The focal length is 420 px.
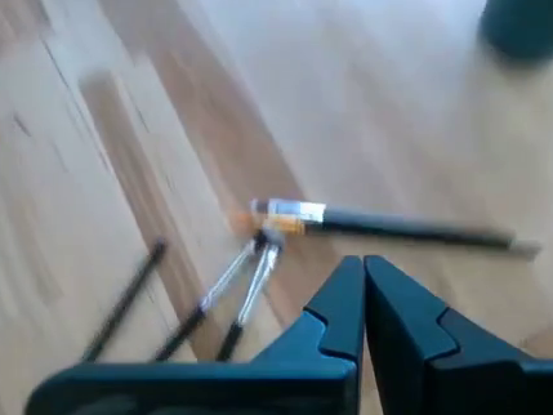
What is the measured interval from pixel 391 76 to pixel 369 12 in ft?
0.161

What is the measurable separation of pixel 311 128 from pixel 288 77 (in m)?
0.036

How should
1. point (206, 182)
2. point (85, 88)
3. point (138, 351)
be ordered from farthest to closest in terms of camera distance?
point (85, 88) → point (206, 182) → point (138, 351)

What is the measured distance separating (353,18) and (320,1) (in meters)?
0.025

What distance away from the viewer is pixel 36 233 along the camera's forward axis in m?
0.237

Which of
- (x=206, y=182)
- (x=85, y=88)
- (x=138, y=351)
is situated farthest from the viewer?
(x=85, y=88)

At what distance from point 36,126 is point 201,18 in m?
0.116

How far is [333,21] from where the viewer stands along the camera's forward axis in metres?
0.261

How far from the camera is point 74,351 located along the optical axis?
22.0cm

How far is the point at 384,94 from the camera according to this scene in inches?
9.66

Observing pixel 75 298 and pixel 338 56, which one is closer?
pixel 75 298

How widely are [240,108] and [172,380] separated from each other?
0.742ft

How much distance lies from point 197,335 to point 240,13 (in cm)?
19.5

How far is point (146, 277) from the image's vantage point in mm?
226

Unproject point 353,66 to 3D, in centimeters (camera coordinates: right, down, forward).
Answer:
(4.8, -8.7, 25.2)

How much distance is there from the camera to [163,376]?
35 mm

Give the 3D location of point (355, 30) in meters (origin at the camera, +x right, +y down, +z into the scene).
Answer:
(0.050, -0.113, 0.259)

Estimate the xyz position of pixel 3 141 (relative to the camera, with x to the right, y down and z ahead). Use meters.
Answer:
(-0.152, -0.038, 0.253)

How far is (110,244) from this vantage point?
9.17 inches

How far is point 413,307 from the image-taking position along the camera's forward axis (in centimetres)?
7.1

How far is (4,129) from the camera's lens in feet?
0.836

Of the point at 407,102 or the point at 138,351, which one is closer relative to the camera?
the point at 138,351

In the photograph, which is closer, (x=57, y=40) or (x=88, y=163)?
(x=88, y=163)
